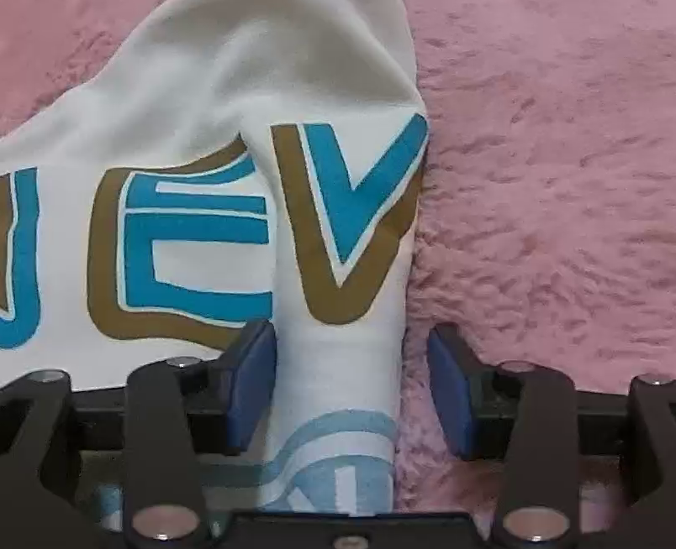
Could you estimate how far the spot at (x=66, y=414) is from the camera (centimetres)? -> 8.4 centimetres
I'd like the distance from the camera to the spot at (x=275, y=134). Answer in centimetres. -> 16.1 centimetres
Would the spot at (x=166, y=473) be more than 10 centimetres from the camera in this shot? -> nope
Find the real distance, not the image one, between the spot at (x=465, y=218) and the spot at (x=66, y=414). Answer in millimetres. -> 100 millimetres
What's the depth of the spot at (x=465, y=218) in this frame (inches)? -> 5.8 inches
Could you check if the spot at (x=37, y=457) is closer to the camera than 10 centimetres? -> yep
